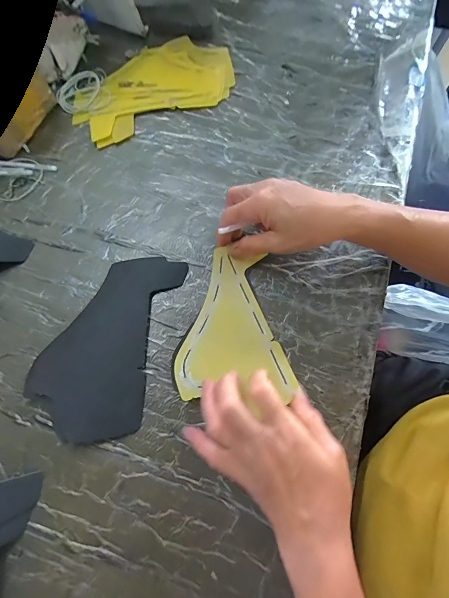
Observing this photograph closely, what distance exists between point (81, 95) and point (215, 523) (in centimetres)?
52.2

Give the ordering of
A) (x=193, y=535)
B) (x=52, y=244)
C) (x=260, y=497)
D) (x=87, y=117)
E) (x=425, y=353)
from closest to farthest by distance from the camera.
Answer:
(x=260, y=497)
(x=193, y=535)
(x=52, y=244)
(x=87, y=117)
(x=425, y=353)

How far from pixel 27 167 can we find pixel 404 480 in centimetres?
53.6

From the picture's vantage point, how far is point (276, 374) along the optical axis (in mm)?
307

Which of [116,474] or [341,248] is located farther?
[341,248]

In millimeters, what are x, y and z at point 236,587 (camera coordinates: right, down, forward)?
(10, 239, 265)

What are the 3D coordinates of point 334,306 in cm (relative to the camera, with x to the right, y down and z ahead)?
(11.6, 0.8, 33.8)

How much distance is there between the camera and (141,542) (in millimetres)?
277

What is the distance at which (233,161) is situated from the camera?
1.303 feet

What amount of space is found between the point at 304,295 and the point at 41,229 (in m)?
0.310

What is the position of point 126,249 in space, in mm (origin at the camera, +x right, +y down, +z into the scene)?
(-112, -56, 364)

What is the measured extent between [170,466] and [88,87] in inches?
18.73

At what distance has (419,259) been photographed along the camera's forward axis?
306mm

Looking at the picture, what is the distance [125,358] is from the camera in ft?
1.065

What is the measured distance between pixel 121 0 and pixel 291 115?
259mm

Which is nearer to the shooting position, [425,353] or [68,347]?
[68,347]

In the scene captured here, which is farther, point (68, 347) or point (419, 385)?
point (419, 385)

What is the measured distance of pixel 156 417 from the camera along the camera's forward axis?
1.018ft

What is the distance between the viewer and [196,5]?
46.7 cm

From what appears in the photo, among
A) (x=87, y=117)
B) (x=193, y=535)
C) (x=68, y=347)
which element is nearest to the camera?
(x=193, y=535)

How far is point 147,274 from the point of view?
13.94 inches

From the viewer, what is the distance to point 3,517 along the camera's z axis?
10.57 inches

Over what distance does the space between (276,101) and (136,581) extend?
0.540 meters
